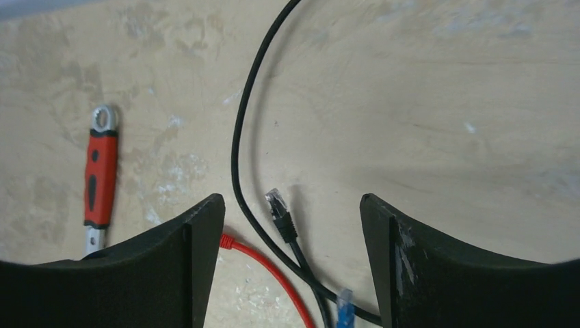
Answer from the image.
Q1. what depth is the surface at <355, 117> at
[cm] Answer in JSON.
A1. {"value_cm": 23.0}

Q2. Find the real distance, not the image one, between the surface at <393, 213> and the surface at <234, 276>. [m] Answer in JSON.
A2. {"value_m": 0.199}

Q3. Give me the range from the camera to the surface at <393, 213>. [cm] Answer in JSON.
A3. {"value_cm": 11.3}

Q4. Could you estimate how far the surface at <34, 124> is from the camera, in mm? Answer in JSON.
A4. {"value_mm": 385}

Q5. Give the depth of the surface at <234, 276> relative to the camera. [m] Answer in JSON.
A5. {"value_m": 0.270}

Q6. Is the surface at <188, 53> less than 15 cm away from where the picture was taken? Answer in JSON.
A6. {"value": false}

